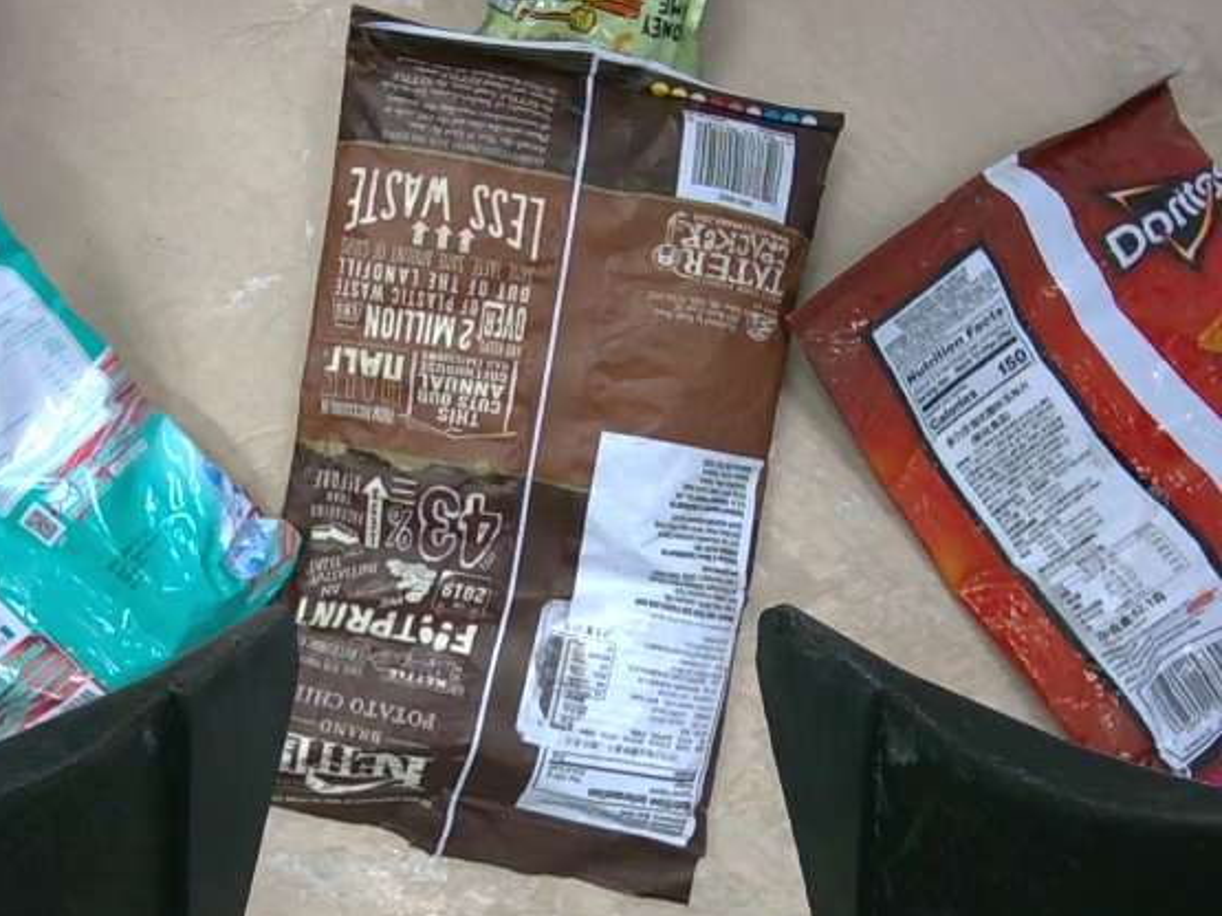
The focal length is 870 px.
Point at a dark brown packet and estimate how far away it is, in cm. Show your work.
Pixel: (432, 382)
Edge pixels: (449, 854), (599, 55)
Size in the image = sqrt((599 - 449)^2 + (854 - 55)^2) = 813 px
True size ≈ 27.8 cm
Distance = focal length * true size / size in the image = 870 * 27.8 / 813 = 29.7 cm
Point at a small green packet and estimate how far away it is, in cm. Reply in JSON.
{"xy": [29, 540], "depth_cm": 27.0}
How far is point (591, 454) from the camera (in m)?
0.288
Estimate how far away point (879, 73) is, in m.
0.321
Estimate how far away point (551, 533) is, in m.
0.292
